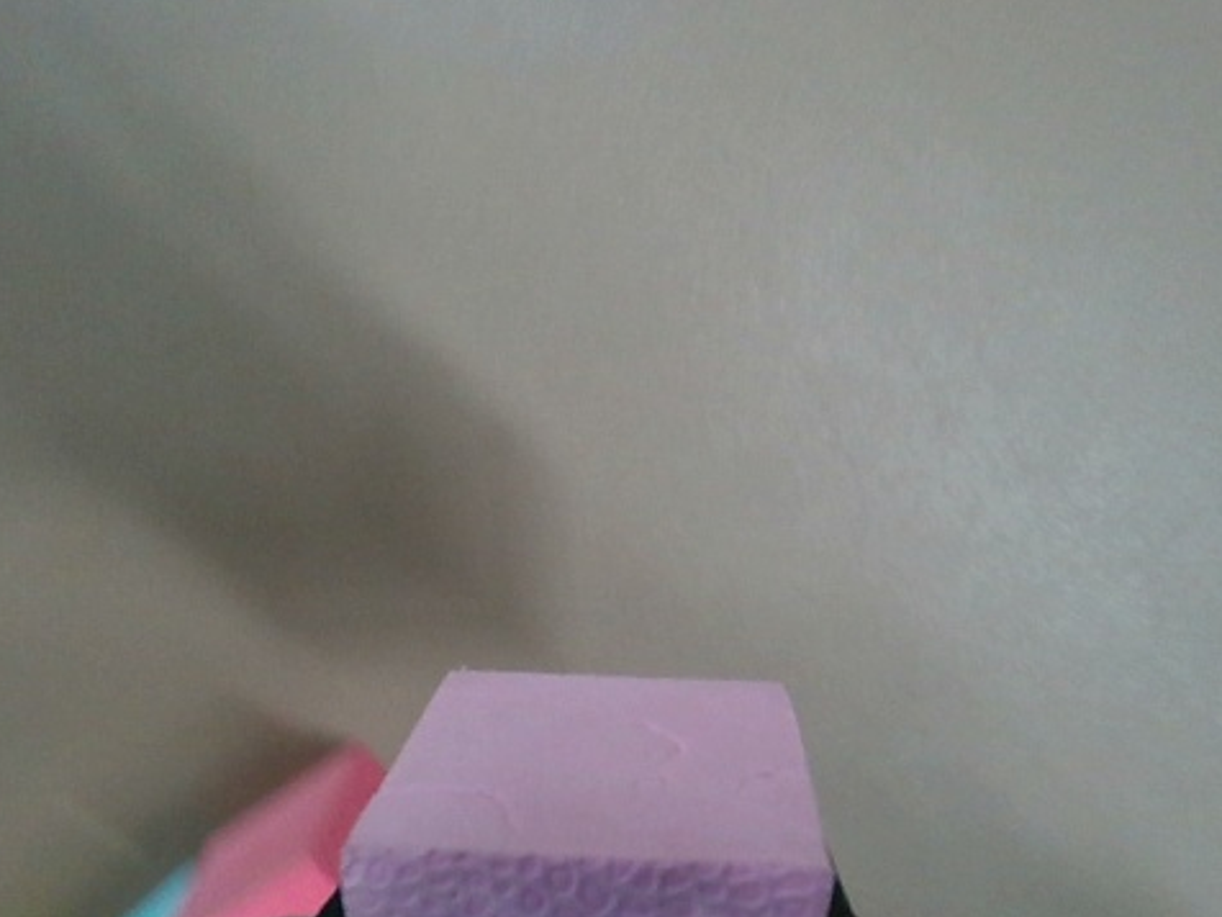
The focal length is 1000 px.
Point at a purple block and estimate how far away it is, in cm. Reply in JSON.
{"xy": [586, 861], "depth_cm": 11.7}
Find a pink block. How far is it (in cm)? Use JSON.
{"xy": [265, 869], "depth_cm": 25.6}
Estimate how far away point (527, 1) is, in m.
0.25
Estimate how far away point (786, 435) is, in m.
0.29
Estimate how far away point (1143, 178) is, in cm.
27.5
